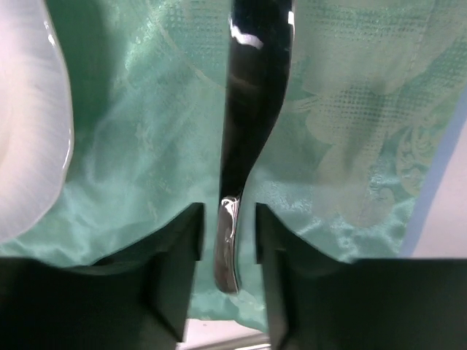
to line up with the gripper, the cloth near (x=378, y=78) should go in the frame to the left.
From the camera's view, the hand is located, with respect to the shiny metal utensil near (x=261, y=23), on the left.
